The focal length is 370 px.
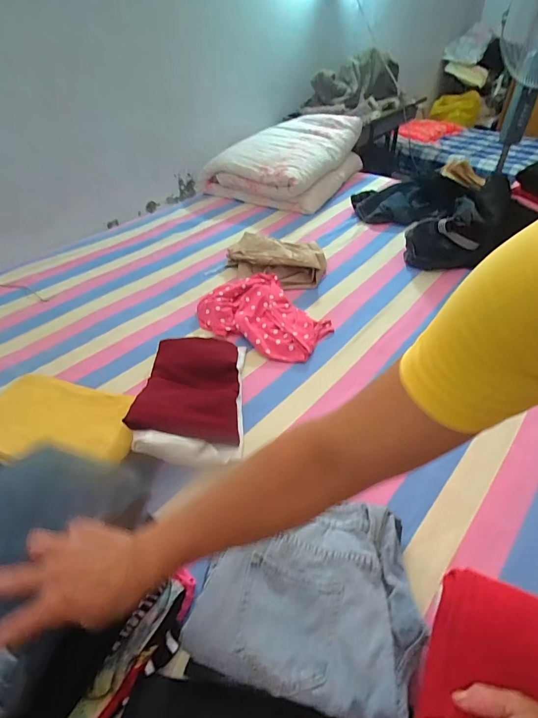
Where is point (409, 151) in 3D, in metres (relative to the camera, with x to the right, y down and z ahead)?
(0.774, -1.144, 2.026)

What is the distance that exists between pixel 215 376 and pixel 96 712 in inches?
19.58

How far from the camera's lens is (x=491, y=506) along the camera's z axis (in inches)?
22.76

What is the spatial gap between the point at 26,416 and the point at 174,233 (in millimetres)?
863

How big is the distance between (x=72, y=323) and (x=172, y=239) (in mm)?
476

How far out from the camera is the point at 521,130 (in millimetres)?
1457

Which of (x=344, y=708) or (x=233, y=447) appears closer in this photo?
(x=344, y=708)

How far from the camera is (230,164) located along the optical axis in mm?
1397

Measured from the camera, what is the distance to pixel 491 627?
0.377 m

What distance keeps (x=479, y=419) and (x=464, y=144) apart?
8.069ft

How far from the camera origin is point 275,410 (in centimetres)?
72.8

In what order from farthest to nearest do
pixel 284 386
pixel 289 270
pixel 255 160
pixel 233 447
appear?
pixel 255 160
pixel 289 270
pixel 284 386
pixel 233 447

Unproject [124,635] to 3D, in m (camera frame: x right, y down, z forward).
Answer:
(-0.165, 0.317, 0.421)

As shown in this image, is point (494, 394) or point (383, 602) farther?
point (383, 602)

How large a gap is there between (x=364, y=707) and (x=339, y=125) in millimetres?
1796

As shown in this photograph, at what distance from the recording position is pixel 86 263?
1.167 m

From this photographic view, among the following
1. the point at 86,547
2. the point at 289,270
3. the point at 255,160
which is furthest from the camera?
the point at 255,160

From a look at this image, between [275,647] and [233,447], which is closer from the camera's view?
[275,647]

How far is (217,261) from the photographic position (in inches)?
43.82

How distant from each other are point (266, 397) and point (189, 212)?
0.957 m

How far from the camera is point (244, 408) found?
0.738 m

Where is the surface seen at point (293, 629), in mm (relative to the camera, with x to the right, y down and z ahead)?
(28, 307, 417)

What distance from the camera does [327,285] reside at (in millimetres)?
1038
